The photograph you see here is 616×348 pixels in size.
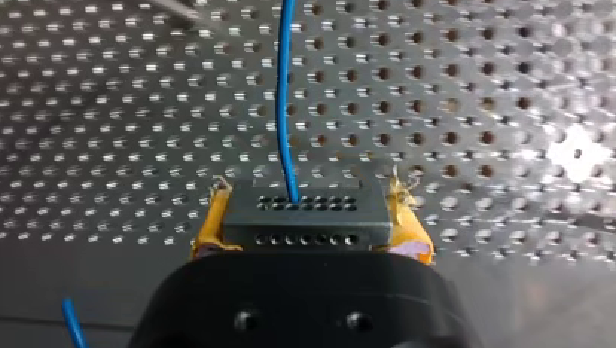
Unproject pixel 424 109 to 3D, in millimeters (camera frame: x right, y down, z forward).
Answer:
(71, -39, 271)

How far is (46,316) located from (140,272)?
0.304 feet

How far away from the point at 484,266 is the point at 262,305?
0.24 m

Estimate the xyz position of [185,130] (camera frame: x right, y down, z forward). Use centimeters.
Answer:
(-8.3, -3.0, 30.3)

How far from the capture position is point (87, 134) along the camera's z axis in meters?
0.32

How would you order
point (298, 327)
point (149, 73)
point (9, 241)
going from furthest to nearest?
point (9, 241) > point (149, 73) > point (298, 327)

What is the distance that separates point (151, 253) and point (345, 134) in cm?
16.4

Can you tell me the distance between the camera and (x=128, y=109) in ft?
1.01

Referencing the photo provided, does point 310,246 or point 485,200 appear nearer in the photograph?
point 310,246

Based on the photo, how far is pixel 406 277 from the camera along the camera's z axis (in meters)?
0.08

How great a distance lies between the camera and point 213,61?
0.29m

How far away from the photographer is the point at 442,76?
0.27 meters

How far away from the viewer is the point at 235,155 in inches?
11.71

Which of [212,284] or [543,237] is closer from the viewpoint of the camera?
[212,284]

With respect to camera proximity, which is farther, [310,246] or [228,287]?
[310,246]

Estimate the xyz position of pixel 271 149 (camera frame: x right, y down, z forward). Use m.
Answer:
(-0.024, -0.016, 0.292)

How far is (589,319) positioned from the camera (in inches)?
10.64

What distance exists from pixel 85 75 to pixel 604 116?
328 mm

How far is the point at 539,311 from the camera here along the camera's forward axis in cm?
27.5

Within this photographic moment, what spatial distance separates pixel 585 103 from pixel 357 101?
0.421 feet

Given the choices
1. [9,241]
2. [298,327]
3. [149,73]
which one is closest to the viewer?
[298,327]

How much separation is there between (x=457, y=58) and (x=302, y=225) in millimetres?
195

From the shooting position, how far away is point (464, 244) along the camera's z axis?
0.28 meters
